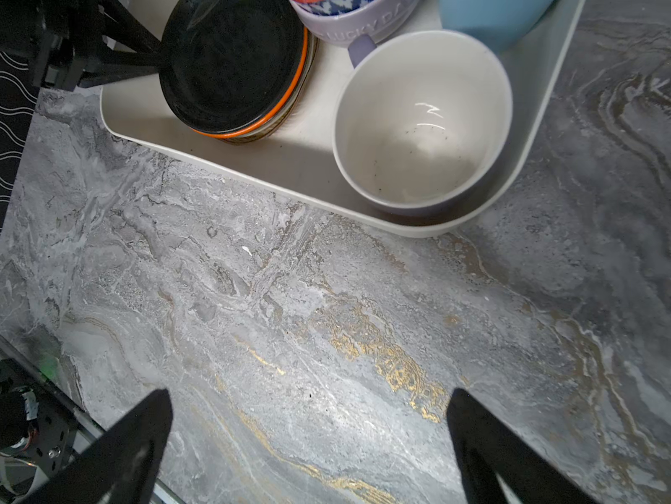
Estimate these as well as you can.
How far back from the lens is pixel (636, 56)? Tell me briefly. Around 197 millimeters.
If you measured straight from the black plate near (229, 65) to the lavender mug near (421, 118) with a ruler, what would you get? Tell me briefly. Estimated: 195 millimeters.
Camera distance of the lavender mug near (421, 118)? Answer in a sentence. It's 217 millimeters away.
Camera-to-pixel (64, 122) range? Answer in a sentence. It's roughly 408 millimeters from the lens.
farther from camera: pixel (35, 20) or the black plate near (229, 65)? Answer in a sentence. The black plate near (229, 65) is deeper.
